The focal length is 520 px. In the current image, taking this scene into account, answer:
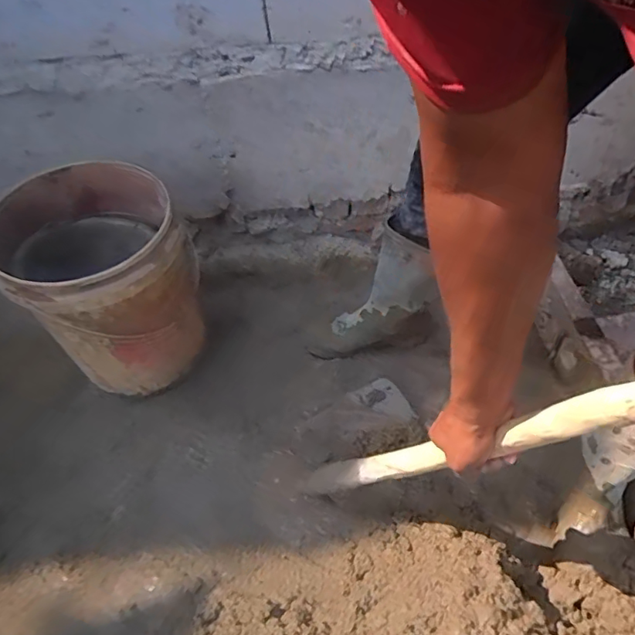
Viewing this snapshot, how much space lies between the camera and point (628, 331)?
3.781ft

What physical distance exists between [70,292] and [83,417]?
0.38 m

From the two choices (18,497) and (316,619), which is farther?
(18,497)

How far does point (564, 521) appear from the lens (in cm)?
77.8

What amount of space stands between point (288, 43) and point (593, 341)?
0.76m

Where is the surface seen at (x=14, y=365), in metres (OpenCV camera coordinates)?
(-0.600, 0.098, 1.080)

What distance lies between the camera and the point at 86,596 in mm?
847

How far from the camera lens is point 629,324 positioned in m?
1.15

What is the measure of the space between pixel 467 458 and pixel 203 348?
72.2 centimetres

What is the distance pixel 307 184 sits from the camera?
114.9 centimetres

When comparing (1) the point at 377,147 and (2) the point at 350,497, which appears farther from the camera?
(1) the point at 377,147

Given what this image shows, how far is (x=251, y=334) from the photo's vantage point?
1163 mm

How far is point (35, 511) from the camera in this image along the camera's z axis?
0.95 metres

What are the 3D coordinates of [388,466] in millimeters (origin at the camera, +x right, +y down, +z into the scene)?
(94, 196, 671)

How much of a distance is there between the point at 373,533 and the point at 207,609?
0.929ft

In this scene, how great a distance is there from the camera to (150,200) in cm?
104.6

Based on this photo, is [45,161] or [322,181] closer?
[45,161]

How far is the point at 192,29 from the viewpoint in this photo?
96.8 cm

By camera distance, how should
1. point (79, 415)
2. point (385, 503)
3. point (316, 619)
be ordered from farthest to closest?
point (79, 415) > point (385, 503) > point (316, 619)

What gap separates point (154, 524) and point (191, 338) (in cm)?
35.6

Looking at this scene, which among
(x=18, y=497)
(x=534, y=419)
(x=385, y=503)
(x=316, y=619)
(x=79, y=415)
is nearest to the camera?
(x=534, y=419)

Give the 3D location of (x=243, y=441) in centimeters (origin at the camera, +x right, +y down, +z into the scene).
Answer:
(-14.0, 24.1, 101.0)

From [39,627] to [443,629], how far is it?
63.4 cm
